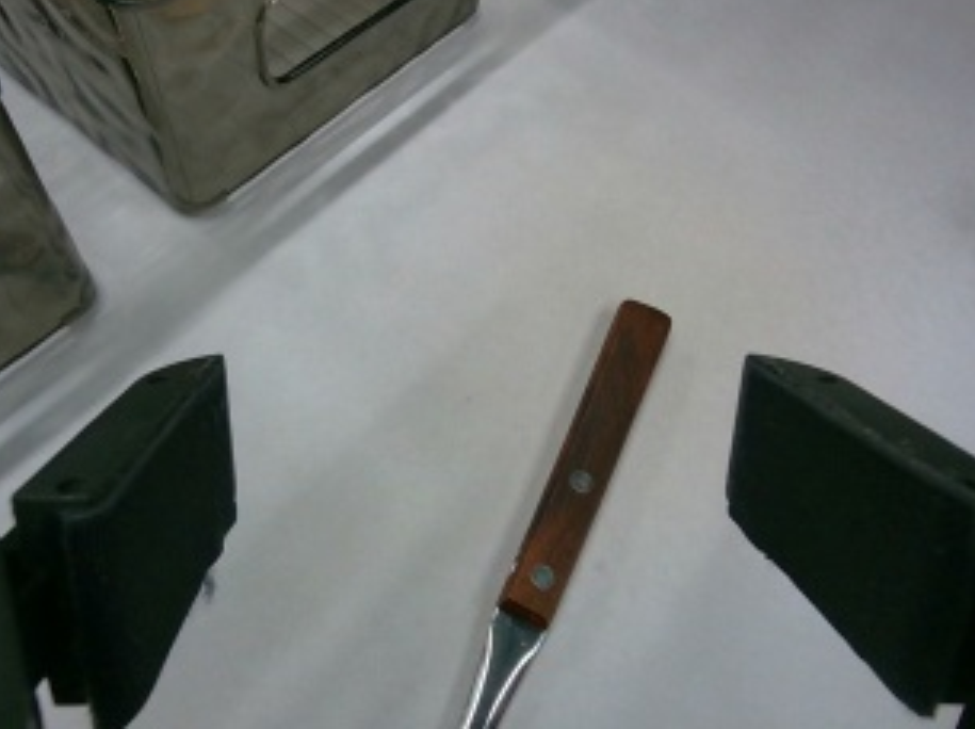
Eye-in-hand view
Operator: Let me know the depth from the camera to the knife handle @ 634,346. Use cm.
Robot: about 20.0 cm
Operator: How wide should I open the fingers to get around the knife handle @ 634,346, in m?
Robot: about 0.015 m
